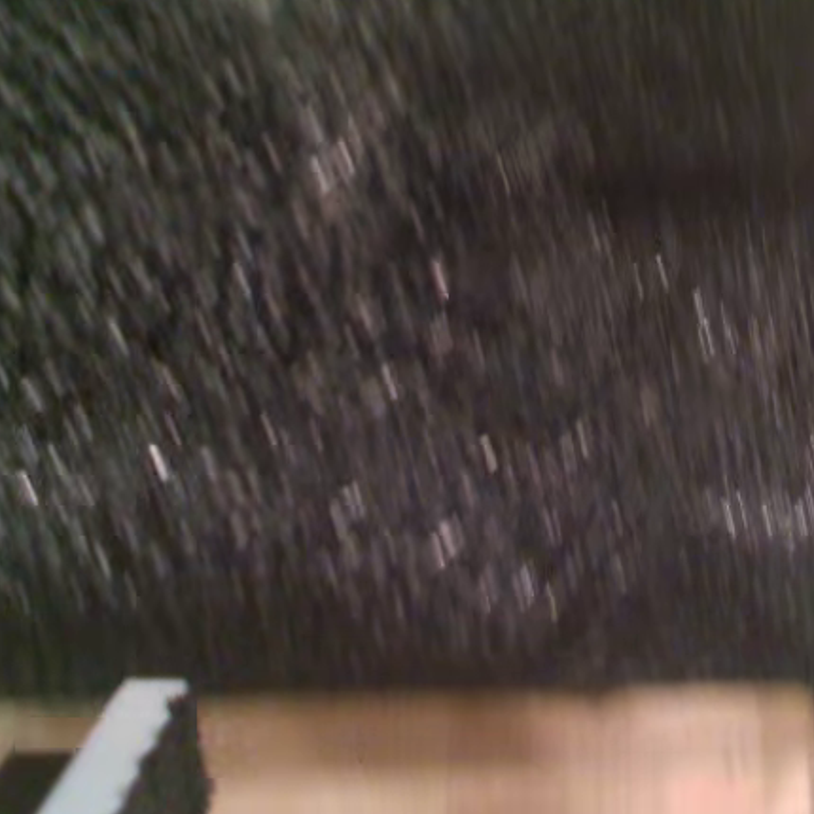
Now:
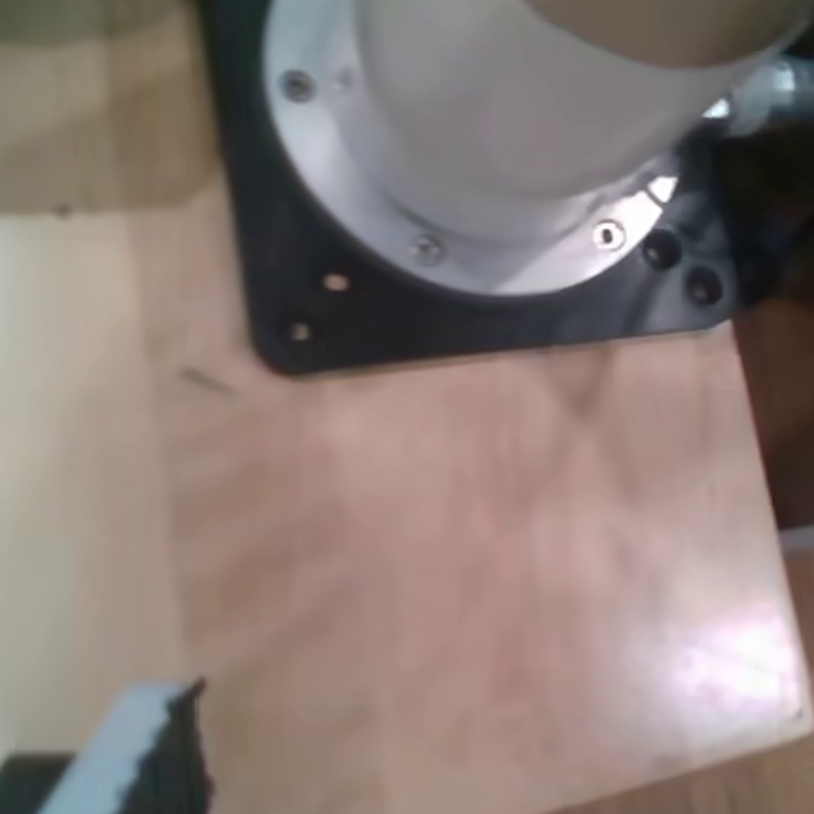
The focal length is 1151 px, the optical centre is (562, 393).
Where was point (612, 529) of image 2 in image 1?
out of view
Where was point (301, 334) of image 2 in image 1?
out of view
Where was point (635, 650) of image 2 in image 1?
out of view
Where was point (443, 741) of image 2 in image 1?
out of view
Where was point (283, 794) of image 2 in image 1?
out of view
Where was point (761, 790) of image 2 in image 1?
out of view
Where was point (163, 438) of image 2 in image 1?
out of view
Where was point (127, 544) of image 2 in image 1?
out of view
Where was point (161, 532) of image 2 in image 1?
out of view
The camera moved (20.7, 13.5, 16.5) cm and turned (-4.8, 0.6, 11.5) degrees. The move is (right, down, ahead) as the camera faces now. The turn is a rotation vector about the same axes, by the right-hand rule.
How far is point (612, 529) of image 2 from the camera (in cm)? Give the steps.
Match in image 1: out of view, so can't triangulate
Depth: about 33.0 cm
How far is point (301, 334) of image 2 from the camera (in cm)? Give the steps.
Match in image 1: out of view, so can't triangulate
Depth: about 30.4 cm
